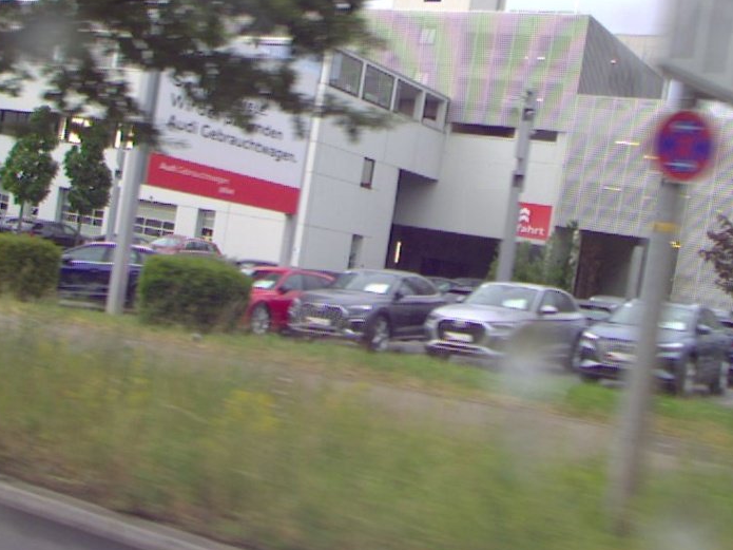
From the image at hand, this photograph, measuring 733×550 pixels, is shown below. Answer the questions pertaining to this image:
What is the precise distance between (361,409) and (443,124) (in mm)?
59081

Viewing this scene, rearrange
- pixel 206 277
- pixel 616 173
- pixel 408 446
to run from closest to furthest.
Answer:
1. pixel 408 446
2. pixel 206 277
3. pixel 616 173

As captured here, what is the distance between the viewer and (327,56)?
8.64 meters

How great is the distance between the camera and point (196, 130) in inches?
902

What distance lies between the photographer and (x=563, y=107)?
6238 centimetres

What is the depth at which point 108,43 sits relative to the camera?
850 cm

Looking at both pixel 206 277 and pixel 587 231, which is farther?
pixel 587 231

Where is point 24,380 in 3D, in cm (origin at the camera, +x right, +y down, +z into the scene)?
(-274, 81, 827)

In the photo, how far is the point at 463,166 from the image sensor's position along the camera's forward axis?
215 feet

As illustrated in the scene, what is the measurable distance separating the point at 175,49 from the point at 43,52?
131cm

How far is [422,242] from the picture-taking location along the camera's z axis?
79079 millimetres

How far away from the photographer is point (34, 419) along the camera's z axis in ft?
24.1

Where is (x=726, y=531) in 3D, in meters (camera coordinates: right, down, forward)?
(2.06, 1.42, 5.97)

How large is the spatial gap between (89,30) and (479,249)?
70013mm

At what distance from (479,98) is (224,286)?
50.5 m

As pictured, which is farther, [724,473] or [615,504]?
[724,473]

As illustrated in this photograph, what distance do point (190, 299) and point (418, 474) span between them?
9997 mm

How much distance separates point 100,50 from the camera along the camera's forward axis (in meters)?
9.43

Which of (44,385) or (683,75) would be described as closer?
(683,75)

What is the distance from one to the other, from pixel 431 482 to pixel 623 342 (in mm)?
11991

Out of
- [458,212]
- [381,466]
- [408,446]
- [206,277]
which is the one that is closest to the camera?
[381,466]

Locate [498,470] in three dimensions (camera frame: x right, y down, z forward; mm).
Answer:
(856, 1220, 6768)

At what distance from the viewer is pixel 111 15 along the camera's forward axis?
8468 millimetres
